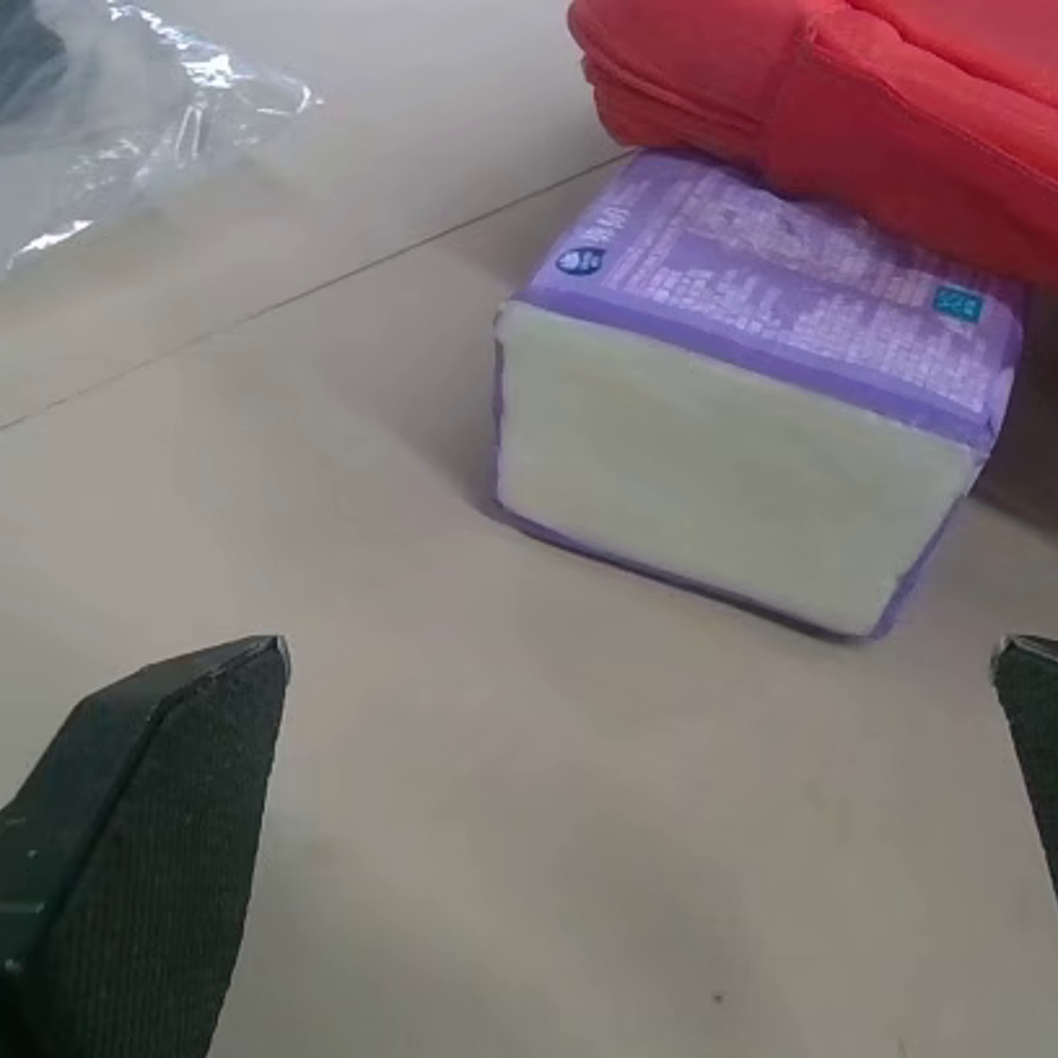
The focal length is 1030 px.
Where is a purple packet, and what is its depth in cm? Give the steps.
Pixel: (753, 377)
Edge pixels: (506, 302), (973, 483)
Size in the image = √((973 - 506)² + (483 - 302)²) = 501 px
Actual size ≈ 8.8 cm
Depth = focal length · actual size / size in the image = 1030 · 8.8 / 501 = 18.1 cm
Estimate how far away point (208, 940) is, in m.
0.078
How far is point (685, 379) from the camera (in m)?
0.181
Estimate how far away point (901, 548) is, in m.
0.186
